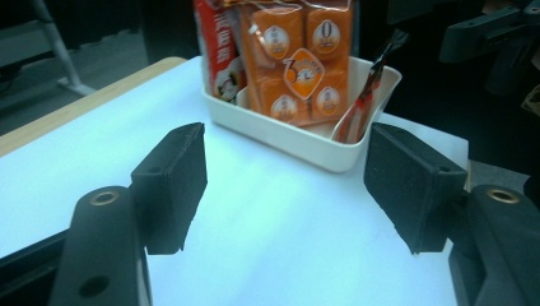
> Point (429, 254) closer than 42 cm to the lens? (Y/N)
Y.
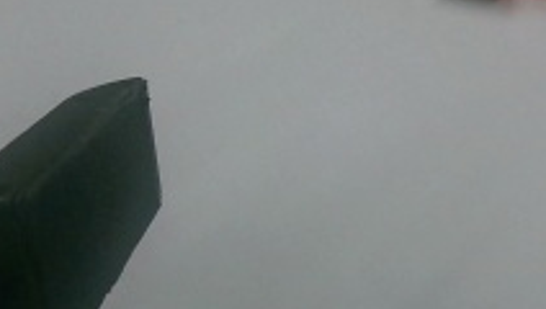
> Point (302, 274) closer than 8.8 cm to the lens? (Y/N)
N.
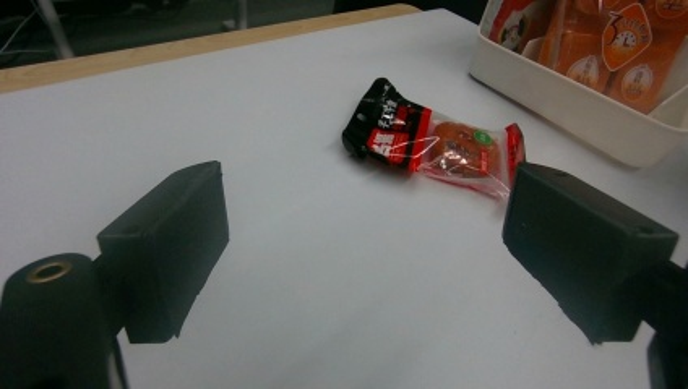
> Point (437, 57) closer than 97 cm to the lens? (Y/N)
Y.
